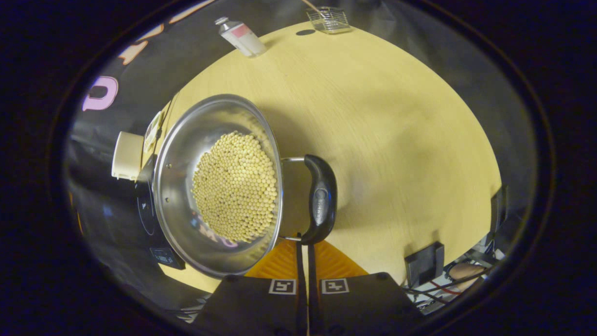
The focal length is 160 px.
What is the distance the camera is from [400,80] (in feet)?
0.57

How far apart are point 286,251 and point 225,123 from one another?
0.23m

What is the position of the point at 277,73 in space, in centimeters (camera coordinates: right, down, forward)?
(-4.2, -21.2, 25.3)

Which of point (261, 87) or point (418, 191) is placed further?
point (261, 87)

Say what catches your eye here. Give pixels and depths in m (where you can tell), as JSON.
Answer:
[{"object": "wooden worktop", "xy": [378, 116], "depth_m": 0.181}, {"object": "cooktop", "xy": [148, 214]}, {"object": "curved black handle", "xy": [321, 199], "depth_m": 0.105}, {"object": "bean-filled steel pot", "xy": [216, 185], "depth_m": 0.240}, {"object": "bottle", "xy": [240, 36]}]

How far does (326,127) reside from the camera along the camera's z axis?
203 millimetres

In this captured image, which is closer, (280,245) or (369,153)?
(280,245)

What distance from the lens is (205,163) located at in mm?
255

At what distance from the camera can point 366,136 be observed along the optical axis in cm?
18.3

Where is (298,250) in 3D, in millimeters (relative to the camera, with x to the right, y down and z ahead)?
(0, 71, 103)

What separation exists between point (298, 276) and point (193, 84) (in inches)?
24.73

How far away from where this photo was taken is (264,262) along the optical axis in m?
0.09

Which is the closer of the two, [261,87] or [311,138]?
[311,138]

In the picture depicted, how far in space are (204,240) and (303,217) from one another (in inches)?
7.95

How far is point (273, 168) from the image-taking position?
0.21m

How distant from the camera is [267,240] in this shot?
0.20 metres

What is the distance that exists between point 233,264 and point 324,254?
172 millimetres

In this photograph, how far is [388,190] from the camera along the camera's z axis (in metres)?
0.17
